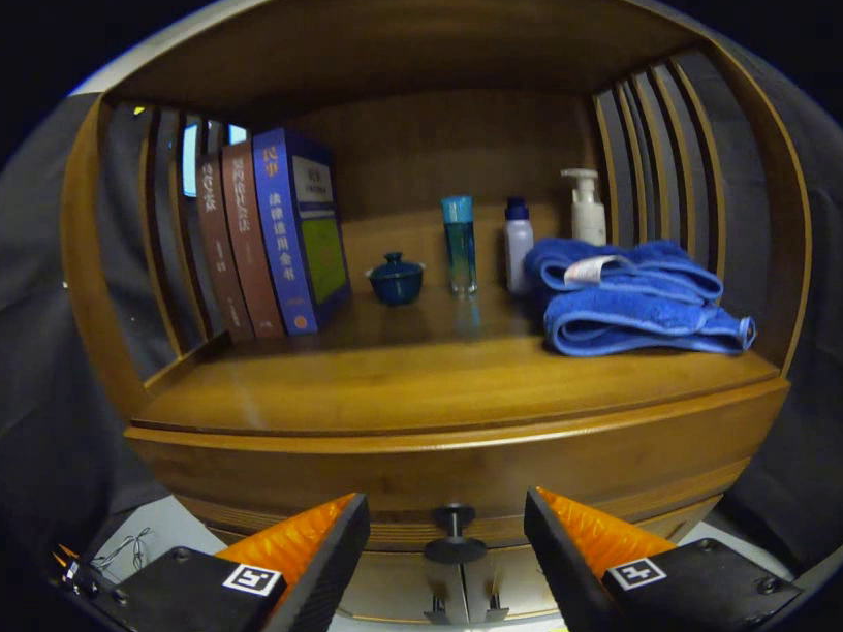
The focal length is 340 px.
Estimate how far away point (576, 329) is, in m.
0.232
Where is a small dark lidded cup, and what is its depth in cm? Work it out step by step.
Location: (395, 279)
Endpoints: (368, 279), (423, 279)
Apparent size = 423 − 368 = 55 px
Actual size ≈ 6.3 cm
Depth = focal length × actual size ÷ apparent size = 340 × 6.3 ÷ 55 = 38.9 cm
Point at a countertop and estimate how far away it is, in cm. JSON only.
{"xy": [436, 381], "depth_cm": 21.7}
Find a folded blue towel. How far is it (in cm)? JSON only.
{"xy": [637, 298], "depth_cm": 20.3}
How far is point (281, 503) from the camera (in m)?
0.186
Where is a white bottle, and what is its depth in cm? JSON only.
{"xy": [518, 244], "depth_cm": 35.7}
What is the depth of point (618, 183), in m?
0.365
